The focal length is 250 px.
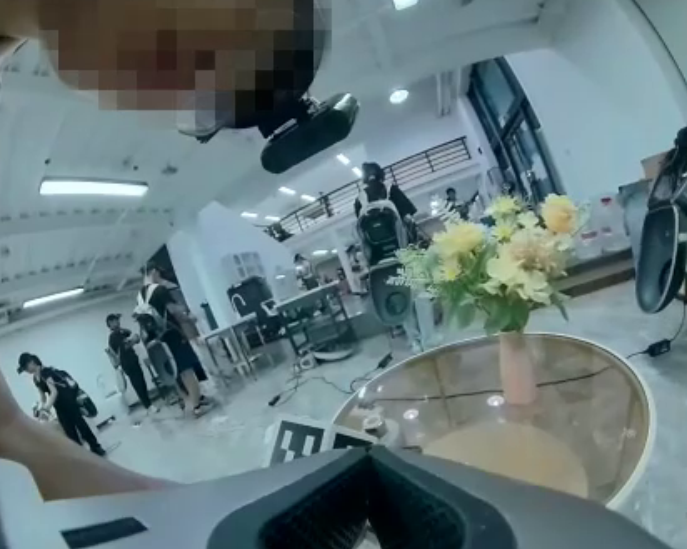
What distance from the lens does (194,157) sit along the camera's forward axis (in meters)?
2.804

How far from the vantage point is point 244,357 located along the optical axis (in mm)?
3205

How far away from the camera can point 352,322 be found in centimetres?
298.9

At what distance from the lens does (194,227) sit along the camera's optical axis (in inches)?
145.83

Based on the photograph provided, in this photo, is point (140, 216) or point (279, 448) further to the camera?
point (140, 216)

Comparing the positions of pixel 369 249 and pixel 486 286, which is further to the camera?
pixel 369 249

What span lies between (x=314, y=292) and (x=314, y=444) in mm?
2589

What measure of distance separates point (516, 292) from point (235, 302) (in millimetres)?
3510

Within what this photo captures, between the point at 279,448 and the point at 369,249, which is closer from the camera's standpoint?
the point at 279,448

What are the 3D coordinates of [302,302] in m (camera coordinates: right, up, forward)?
(-0.461, -0.311, 2.812)

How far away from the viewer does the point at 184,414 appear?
2484 mm

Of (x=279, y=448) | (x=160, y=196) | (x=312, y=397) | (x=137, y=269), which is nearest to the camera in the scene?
(x=279, y=448)

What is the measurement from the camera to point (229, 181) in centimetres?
358.9

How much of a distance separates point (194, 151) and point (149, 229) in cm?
192.0

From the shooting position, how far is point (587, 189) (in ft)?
7.858

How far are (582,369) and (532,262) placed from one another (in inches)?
14.27

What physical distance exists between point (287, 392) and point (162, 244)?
12.412 ft

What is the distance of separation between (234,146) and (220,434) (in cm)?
304.6

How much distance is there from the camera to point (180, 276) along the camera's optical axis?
4.025m

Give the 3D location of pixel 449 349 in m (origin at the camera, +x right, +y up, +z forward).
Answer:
(0.302, -0.208, 0.655)

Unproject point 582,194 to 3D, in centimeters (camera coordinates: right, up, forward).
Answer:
(310.3, 122.8, 253.9)

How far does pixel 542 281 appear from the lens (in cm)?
22.4

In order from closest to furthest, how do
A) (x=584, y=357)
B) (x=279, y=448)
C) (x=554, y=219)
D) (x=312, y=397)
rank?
(x=279, y=448)
(x=554, y=219)
(x=584, y=357)
(x=312, y=397)
